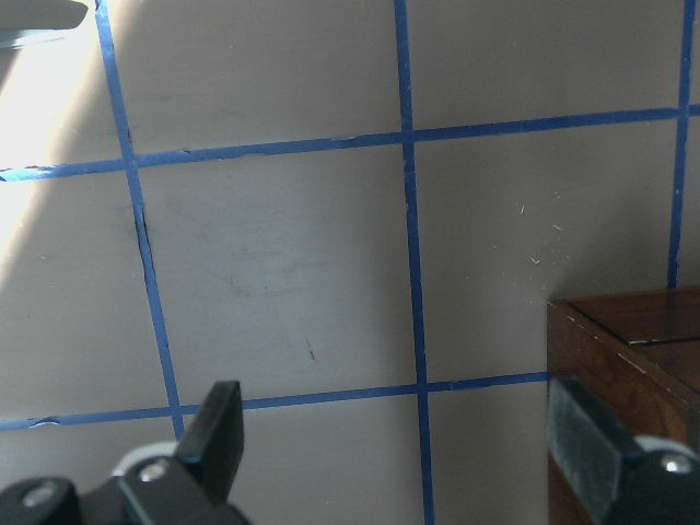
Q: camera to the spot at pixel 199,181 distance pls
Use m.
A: About 0.443 metres
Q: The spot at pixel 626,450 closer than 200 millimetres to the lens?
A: Yes
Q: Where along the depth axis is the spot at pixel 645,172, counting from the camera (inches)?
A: About 17.8 inches
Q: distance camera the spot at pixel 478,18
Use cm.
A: About 41.8 centimetres
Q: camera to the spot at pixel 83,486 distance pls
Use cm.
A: About 51.0 centimetres
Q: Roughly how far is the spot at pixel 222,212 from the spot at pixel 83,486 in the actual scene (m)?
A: About 0.316 metres
